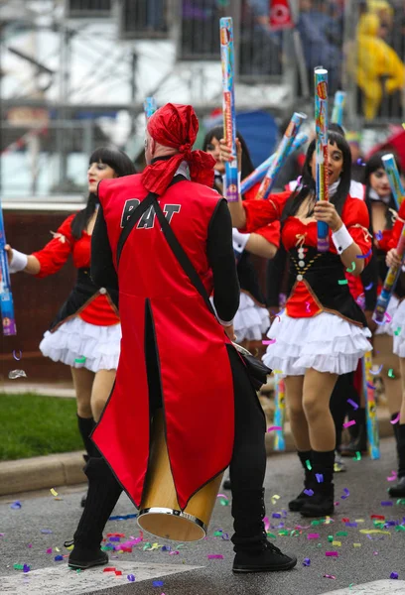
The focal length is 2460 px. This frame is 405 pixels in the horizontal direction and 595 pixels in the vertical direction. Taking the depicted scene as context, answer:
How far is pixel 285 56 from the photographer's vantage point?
27.2 metres

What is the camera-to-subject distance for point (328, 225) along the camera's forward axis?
12.2 meters

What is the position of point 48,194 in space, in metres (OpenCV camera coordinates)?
(-1.70, -1.13, 27.08)

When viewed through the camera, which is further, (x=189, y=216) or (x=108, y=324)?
(x=108, y=324)

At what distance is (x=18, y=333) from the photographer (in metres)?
18.8

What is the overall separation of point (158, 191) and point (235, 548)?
5.34ft

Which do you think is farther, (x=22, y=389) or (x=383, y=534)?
(x=22, y=389)

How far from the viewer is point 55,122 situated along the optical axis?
2787 cm

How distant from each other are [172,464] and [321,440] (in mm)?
3332

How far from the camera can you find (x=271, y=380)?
1937 cm

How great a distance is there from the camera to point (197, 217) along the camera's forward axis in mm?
9539

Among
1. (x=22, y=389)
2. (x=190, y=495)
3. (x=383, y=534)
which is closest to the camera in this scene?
(x=190, y=495)

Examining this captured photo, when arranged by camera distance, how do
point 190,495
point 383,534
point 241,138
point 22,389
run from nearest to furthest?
1. point 190,495
2. point 383,534
3. point 241,138
4. point 22,389

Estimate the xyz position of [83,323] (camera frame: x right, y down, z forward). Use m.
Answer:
(-0.65, 0.14, 13.49)

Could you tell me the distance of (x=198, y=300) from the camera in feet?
31.4

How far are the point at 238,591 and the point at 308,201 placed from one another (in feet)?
12.1

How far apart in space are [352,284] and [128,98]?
17425 millimetres

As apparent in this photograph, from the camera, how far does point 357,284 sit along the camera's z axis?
13.9 metres

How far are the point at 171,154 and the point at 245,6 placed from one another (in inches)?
711

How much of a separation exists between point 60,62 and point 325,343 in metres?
17.7

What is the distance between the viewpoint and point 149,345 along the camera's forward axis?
963 centimetres

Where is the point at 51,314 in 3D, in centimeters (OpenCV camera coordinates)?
(-117, 13, 1905)

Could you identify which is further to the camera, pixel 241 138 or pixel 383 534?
pixel 241 138
